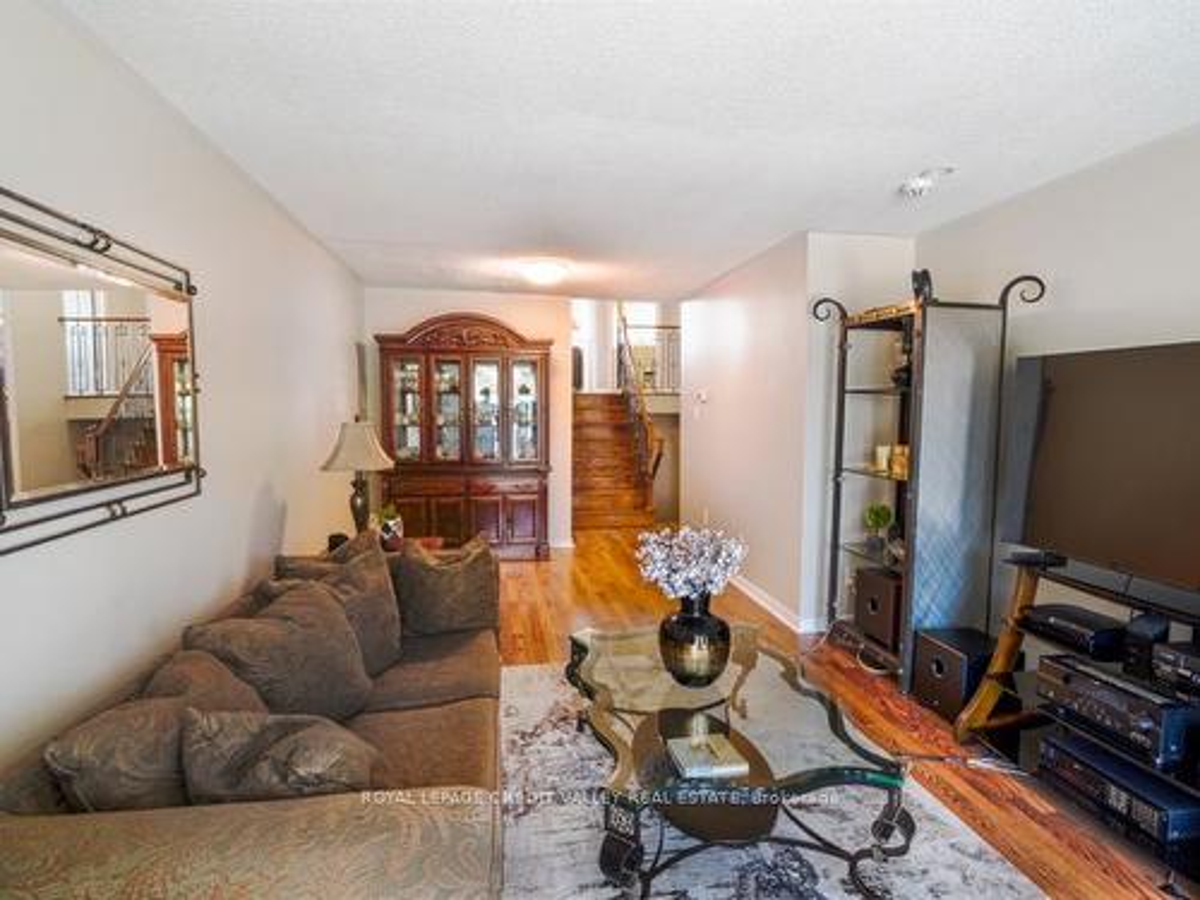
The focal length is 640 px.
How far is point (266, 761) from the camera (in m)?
1.262
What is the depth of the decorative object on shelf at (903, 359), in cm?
343.5
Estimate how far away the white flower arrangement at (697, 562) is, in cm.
207.6
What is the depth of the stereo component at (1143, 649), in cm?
213.4
